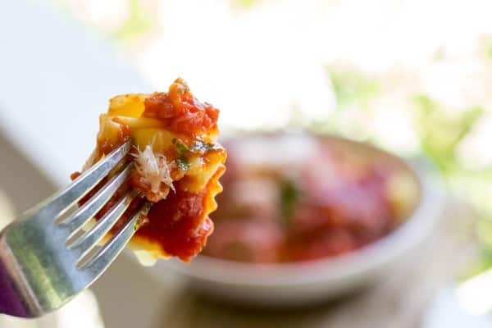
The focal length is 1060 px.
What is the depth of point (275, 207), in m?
0.704
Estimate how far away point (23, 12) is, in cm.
89.6
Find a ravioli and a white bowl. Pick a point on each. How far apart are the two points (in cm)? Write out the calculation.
Ravioli: at (166, 166), depth: about 36.3 cm
White bowl: at (322, 269), depth: about 63.2 cm
Gap in the image plane: about 9.5 cm
Depth gap = 63.2 - 36.3 = 26.9 cm
Straight-line distance = sqrt(gap in the image plane^2 + depth gap^2) = sqrt(9.5^2 + 26.9^2) = 28.5 cm
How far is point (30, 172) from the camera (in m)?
0.782
